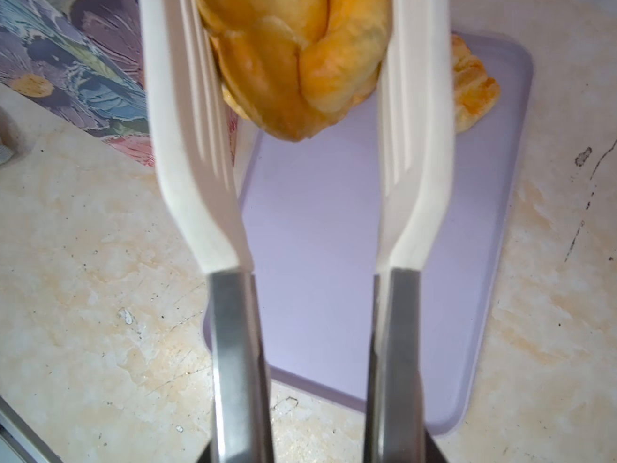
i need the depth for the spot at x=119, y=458 338 millimeters
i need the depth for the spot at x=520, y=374 291 millimeters
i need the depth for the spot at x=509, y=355 295 millimeters
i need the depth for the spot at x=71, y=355 362 millimeters
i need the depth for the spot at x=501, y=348 297 millimeters
